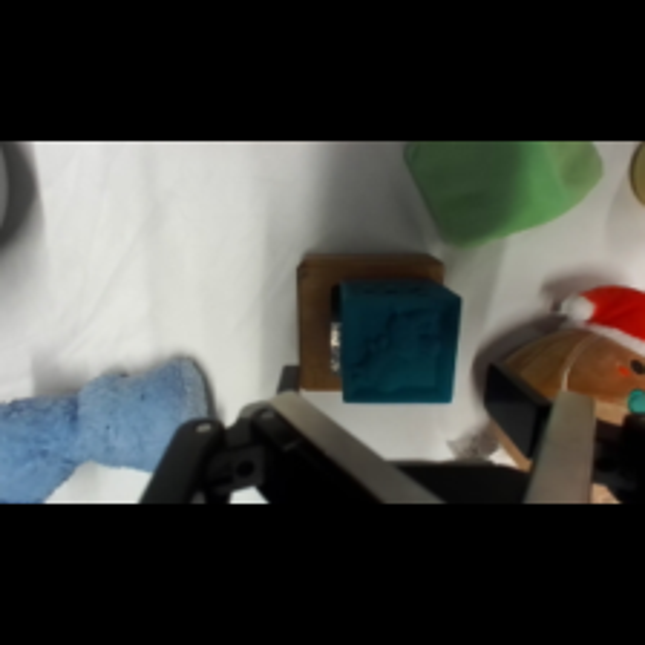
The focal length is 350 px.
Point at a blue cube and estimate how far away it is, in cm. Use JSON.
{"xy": [398, 338], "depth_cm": 16.5}
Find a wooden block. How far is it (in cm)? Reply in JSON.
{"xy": [318, 274], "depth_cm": 21.1}
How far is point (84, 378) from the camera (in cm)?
27.8
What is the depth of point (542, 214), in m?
0.191
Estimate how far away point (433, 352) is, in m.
0.166
